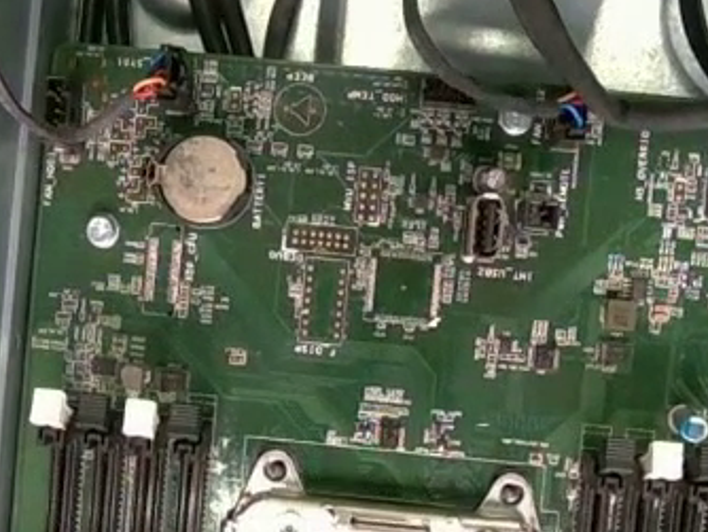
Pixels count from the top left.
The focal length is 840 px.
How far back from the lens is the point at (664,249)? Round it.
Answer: 0.20 metres
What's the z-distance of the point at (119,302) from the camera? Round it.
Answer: 0.20 metres
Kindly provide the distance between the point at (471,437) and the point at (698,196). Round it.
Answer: 0.08 metres
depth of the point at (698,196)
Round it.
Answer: 0.20 metres
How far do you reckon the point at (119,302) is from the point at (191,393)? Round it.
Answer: 0.03 metres
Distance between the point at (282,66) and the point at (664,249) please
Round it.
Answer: 0.10 metres
